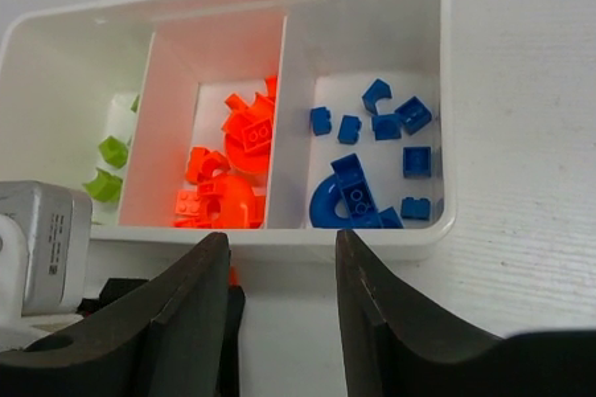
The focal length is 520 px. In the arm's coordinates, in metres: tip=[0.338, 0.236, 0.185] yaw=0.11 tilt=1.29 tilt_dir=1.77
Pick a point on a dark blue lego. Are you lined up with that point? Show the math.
Dark blue lego: pixel (348, 131)
Going straight down, the gripper lands at: (380, 317)
Gap right in the image ≈ -0.009 m
Gap up in the image ≈ 0.108 m
Image right, in the arm's axes = (cos(yaw), sin(yaw)) = (cos(0.11), sin(0.11)) = (0.994, 0.110)
Image up, in the arm's axes = (-sin(yaw), cos(yaw)) = (-0.110, 0.994)
Move = gap right × image right + gap up × image up = -0.009 × (0.994, 0.110) + 0.108 × (-0.110, 0.994) = (-0.021, 0.106) m
Goal = tip + move = (0.338, 0.236) + (-0.021, 0.106) = (0.317, 0.342) m
Length of the move = √((-0.021)² + 0.106²) = 0.108 m
Lined up (within 0.02 m)? 0.108 ≥ 0.02, so no
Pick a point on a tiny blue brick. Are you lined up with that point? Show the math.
Tiny blue brick: pixel (416, 156)
Going straight down, the gripper lands at: (380, 317)
Gap right in the image ≈ 0.031 m
Gap up in the image ≈ 0.085 m
Image right, in the arm's axes = (cos(yaw), sin(yaw)) = (cos(0.11), sin(0.11)) = (0.994, 0.110)
Image up, in the arm's axes = (-sin(yaw), cos(yaw)) = (-0.110, 0.994)
Move = gap right × image right + gap up × image up = 0.031 × (0.994, 0.110) + 0.085 × (-0.110, 0.994) = (0.021, 0.088) m
Goal = tip + move = (0.338, 0.236) + (0.021, 0.088) = (0.359, 0.324) m
Length of the move = √(0.021² + 0.088²) = 0.090 m
Lined up (within 0.02 m)? 0.090 ≥ 0.02, so no
